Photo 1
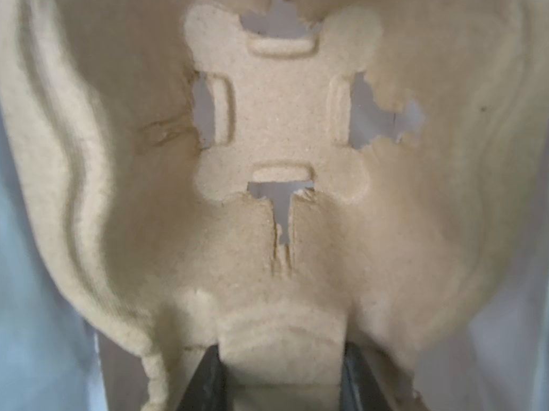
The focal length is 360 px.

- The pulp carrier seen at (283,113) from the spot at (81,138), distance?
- roughly 0.054 m
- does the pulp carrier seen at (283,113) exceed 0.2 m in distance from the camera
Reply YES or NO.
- NO
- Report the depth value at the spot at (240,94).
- Its depth is about 0.100 m.
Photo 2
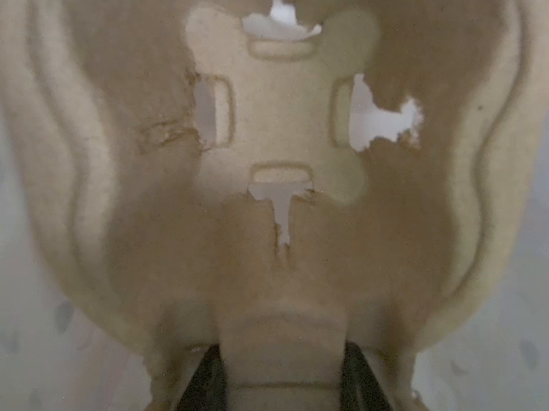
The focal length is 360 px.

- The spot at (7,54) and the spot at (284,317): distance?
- Best guess: 0.078 m.
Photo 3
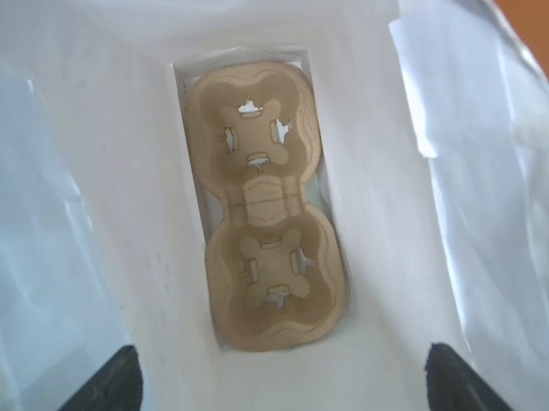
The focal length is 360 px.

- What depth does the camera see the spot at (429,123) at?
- I'd say 0.107 m.
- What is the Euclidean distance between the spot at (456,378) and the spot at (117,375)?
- About 0.077 m.
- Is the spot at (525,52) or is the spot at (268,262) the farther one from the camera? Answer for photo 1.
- The spot at (268,262) is further away.
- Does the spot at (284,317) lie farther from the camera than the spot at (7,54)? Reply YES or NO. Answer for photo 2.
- YES
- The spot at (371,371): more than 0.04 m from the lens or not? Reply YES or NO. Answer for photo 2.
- YES
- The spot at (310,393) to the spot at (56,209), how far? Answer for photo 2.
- 0.071 m or so.
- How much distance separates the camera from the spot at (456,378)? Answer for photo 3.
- Approximately 0.084 m.
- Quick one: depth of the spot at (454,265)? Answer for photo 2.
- Looks like 0.084 m.
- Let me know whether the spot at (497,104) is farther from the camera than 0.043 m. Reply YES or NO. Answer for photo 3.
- YES
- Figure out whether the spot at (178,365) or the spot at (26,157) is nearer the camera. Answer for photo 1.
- I'd say the spot at (26,157).
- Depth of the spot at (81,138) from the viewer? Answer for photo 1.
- 0.073 m.
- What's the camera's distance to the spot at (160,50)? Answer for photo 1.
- That's 0.086 m.
